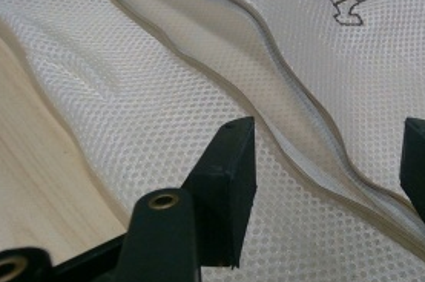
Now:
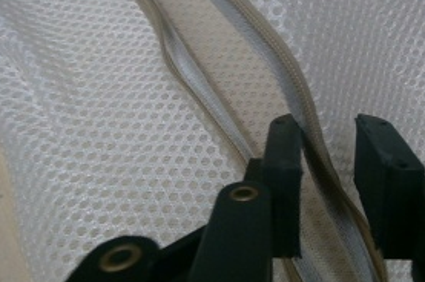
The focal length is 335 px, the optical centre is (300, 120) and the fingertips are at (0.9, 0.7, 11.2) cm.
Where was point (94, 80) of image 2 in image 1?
[135, 77]
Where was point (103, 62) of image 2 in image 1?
[138, 66]
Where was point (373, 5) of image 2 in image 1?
[299, 4]
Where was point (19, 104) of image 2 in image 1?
[82, 95]
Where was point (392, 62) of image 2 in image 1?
[317, 34]
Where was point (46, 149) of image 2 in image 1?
[110, 122]
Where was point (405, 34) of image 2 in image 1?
[321, 19]
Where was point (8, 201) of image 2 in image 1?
[72, 155]
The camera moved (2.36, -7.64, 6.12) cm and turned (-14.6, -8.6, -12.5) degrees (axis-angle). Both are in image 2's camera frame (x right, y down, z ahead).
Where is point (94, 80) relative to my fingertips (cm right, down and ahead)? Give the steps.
Same point in image 1: (135, 77)
Lens distortion: small
Corrected for the turn = (135, 77) rotated by (14.6, 8.6, 12.5) degrees = (206, -40)
Shift in y = -40 - 80 = -120 px
Pixels from centre = -40 - 120 = -160 px
Depth = (focal length * move down - pixels from centre * move ahead) / shift = (335 * (-7.64) - (-160) * 6.12) / (-120) = (-2559.4 - (-979.2)) / (-120) = -1580.2 / (-120) = 13.2 cm
Right of the camera = (x - centre x) * depth / focal length = (94 - 300) * 13.2 / 335 = -8.1 cm
Down from the camera = (y - centre y) * depth / focal length = (80 - 120) * 13.2 / 335 = -1.6 cm
Offset = (right, down, depth) - fingertips = (-8.1, -1.6, 13.2) - (0.9, 0.7, 11.2) = (-9.0, -2.3, 2.0) cm
Would closing now pinch that exact spot? no
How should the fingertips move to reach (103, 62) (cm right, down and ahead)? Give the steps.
Same point in image 1: (138, 66)
Lens distortion: small
Corrected for the turn = (138, 66) rotated by (14.6, 8.6, 12.5) degrees = (210, -52)
Shift in y = -52 - 62 = -114 px
Pixels from centre = -52 - 120 = -172 px
Depth = (focal length * move down - pixels from centre * move ahead) / shift = (335 * (-7.64) - (-172) * 6.12) / (-114) = (-2559.4 - (-1052.64)) / (-114) = -1506.76 / (-114) = 13.2 cm
Right of the camera = (x - centre x) * depth / focal length = (103 - 300) * 13.2 / 335 = -7.8 cm
Down from the camera = (y - centre y) * depth / focal length = (62 - 120) * 13.2 / 335 = -2.3 cm
Offset = (right, down, depth) - fingertips = (-7.8, -2.3, 13.2) - (0.9, 0.7, 11.2) = (-8.7, -3.0, 2.0) cm
Would closing now pinch that exact spot? no
